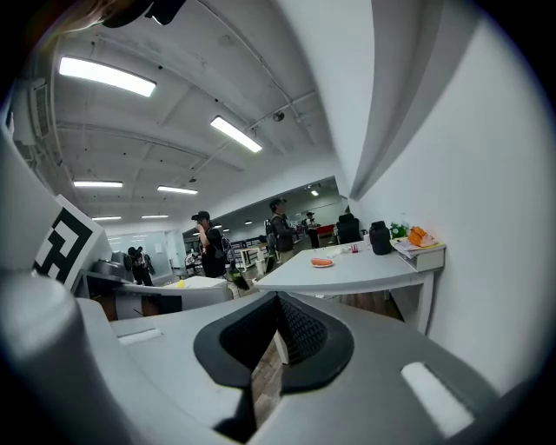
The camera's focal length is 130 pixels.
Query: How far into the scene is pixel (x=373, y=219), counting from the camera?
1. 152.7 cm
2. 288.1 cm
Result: 1. 152.7 cm
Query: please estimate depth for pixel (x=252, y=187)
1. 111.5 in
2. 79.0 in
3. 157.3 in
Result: 3. 157.3 in
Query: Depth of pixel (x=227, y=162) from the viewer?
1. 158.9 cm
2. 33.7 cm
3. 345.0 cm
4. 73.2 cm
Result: 3. 345.0 cm
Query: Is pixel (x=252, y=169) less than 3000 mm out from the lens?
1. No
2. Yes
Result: 1. No
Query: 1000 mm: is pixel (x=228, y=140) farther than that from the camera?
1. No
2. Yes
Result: 2. Yes
